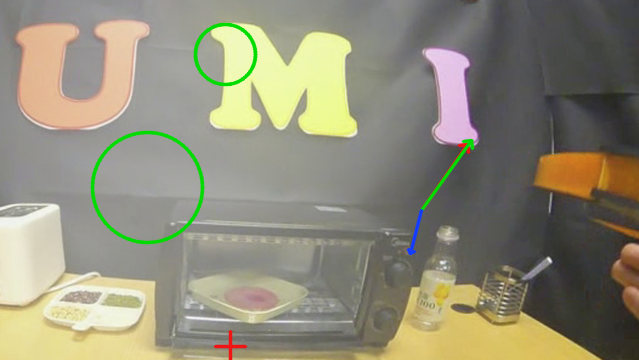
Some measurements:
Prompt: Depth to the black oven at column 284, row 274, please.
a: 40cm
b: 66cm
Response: b

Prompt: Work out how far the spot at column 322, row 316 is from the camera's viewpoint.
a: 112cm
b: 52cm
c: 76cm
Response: b

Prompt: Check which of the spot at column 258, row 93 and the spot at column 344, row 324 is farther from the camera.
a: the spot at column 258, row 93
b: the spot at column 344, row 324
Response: a

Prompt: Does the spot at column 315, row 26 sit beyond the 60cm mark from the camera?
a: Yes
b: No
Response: a

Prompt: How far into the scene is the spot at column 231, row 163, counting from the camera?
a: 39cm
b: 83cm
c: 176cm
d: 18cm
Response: b

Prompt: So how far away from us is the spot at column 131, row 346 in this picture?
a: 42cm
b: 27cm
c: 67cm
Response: a

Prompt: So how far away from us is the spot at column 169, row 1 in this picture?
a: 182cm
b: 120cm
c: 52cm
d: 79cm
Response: d

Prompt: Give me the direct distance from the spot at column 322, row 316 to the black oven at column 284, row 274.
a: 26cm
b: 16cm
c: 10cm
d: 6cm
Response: b

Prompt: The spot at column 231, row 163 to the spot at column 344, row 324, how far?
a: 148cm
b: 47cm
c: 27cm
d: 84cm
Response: b

